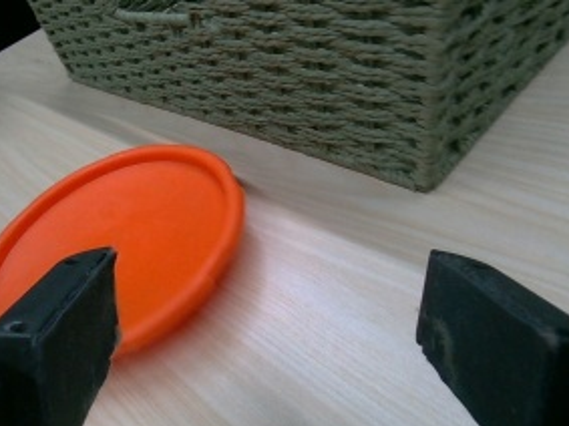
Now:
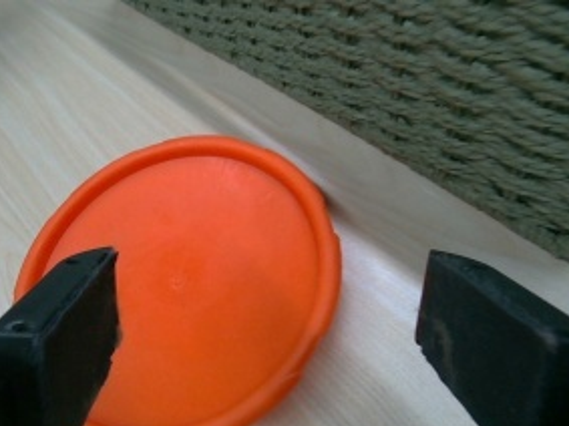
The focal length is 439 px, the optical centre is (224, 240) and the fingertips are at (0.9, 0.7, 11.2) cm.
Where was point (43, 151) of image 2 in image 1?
[2, 189]
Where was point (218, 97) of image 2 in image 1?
[153, 132]
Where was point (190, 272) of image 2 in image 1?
[129, 251]
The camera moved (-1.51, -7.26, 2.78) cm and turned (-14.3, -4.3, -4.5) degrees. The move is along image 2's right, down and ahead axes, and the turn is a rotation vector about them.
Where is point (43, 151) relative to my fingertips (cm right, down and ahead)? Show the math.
Same point in image 1: (2, 189)
Lens distortion: small
Corrected for the turn = (2, 189) rotated by (14.3, 4.3, 4.5) degrees = (38, 59)
Shift in y = 59 − 151 = -92 px
Pixels from centre = 59 − 240 = -181 px
Depth = (focal length × move down − pixels from centre × move ahead) ÷ shift = (439 × (-7.26) − (-181) × 2.78) ÷ (-92) = (-3187.14 − (-503.18)) ÷ (-92) = -2683.96 ÷ (-92) = 29.2 cm
Right of the camera = (x − centre x) × depth ÷ focal length = (43 − 224) × 29.2 ÷ 439 = -12.0 cm
Down from the camera = (y − centre y) × depth ÷ focal length = (151 − 240) × 29.2 ÷ 439 = -5.9 cm
Offset = (right, down, depth) − fingertips = (-12.0, -5.9, 29.2) − (0.9, 0.7, 11.2) = (-12.9, -6.6, 18.0) cm
Between the fingers? no
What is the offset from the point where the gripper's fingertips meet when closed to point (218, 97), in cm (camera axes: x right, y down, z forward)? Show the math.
Same point in image 1: (153, 132)
Lens distortion: small
Corrected for the turn = (153, 132) rotated by (14.3, 4.3, 4.5) degrees = (195, 2)
Shift in y = 2 − 97 = -95 px
Pixels from centre = 2 − 240 = -238 px
Depth = (focal length × move down − pixels from centre × move ahead) ÷ shift = (439 × (-7.26) − (-238) × 2.78) ÷ (-95) = (-3187.14 − (-661.64)) ÷ (-95) = -2525.5 ÷ (-95) = 26.6 cm
Right of the camera = (x − centre x) × depth ÷ focal length = (218 − 224) × 26.6 ÷ 439 = -0.4 cm
Down from the camera = (y − centre y) × depth ÷ focal length = (97 − 240) × 26.6 ÷ 439 = -8.7 cm
Offset = (right, down, depth) − fingertips = (-0.4, -8.7, 26.6) − (0.9, 0.7, 11.2) = (-1.3, -9.4, 15.4) cm
Between the fingers? no
